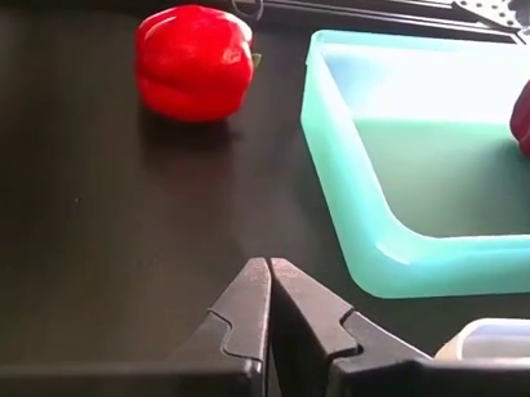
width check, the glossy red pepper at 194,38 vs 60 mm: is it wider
Yes.
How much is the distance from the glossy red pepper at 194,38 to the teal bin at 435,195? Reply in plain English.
My estimate is 201 mm.
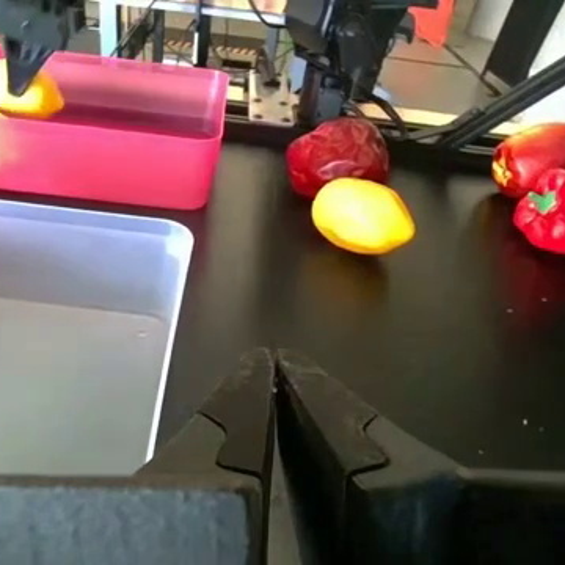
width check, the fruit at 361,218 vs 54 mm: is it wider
Yes.
